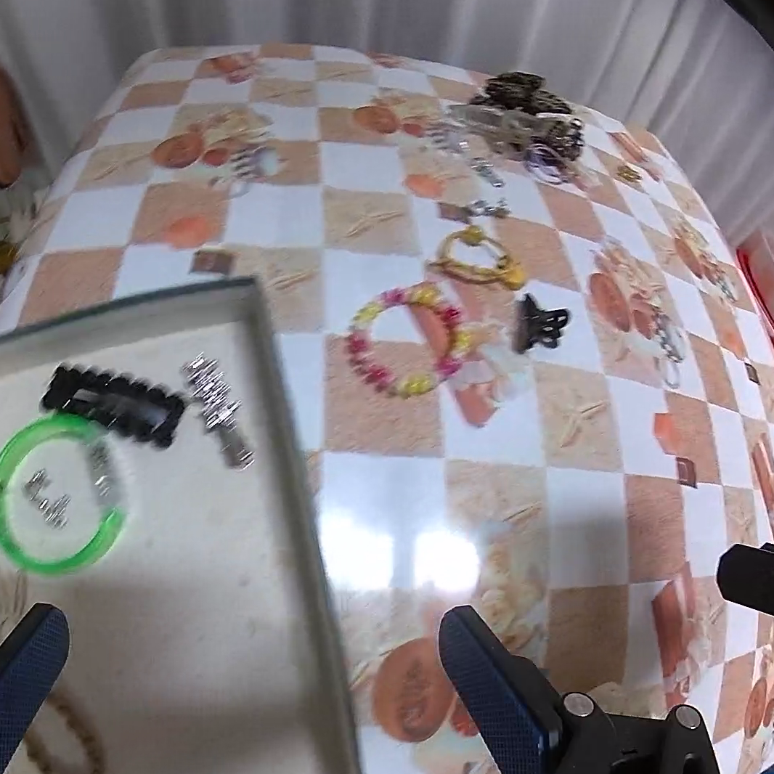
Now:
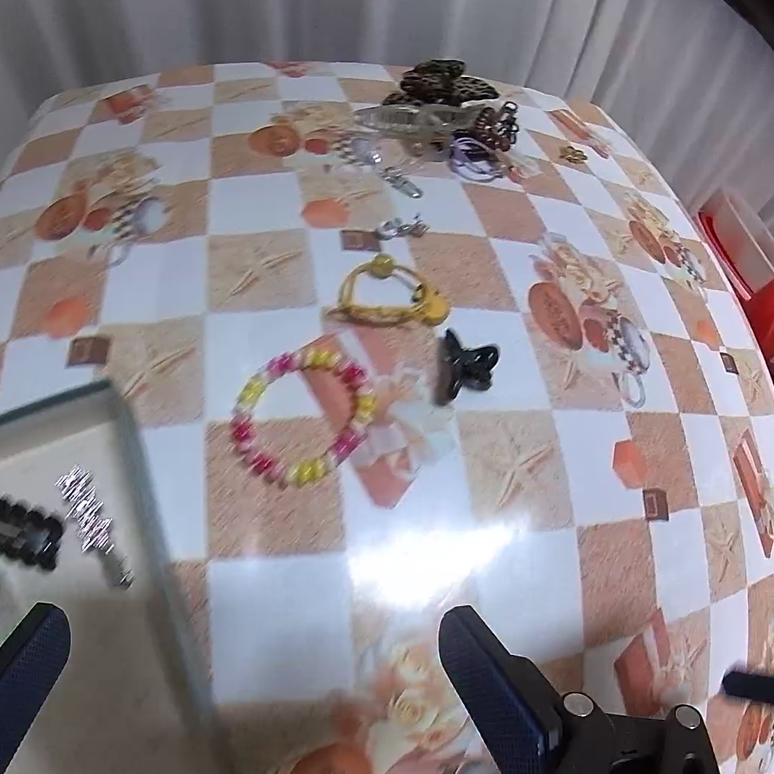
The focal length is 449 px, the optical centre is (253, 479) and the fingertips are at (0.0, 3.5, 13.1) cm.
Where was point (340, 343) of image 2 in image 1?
[439, 289]
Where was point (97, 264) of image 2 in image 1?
[219, 193]
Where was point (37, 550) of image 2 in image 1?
[155, 425]
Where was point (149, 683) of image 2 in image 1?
[259, 561]
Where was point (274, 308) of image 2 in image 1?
[383, 253]
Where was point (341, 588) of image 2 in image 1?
[438, 489]
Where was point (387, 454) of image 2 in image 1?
[478, 383]
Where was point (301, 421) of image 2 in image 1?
[407, 345]
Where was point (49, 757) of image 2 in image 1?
[133, 641]
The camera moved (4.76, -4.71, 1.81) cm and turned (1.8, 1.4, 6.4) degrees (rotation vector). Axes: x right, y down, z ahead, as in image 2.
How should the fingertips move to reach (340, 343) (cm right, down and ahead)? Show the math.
In image 1: (439, 289)
Lens distortion: too large to triangulate
Estimated depth ≈ 22.4 cm
Right of the camera ≈ 4.5 cm
Down from the camera ≈ -7.1 cm
Offset = (right, down, depth) − fingertips = (4.5, -7.1, 22.4) − (0.0, 3.5, 13.1) = (4.5, -10.6, 9.3) cm
Between the fingers? no
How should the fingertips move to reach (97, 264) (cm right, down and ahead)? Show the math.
In image 1: (219, 193)
Lens distortion: too large to triangulate
Estimated depth ≈ 24.9 cm
Right of the camera ≈ -9.9 cm
Down from the camera ≈ -13.6 cm
Offset = (right, down, depth) − fingertips = (-9.9, -13.6, 24.9) − (0.0, 3.5, 13.1) = (-9.9, -17.1, 11.8) cm
Between the fingers? no
